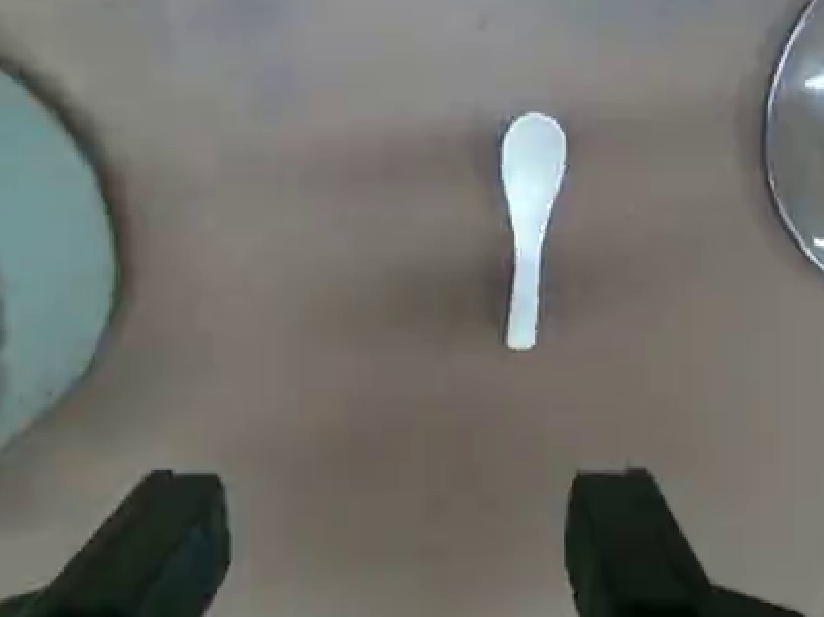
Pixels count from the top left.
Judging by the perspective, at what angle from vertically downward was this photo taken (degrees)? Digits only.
20
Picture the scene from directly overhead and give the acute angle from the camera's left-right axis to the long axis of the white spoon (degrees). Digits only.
89
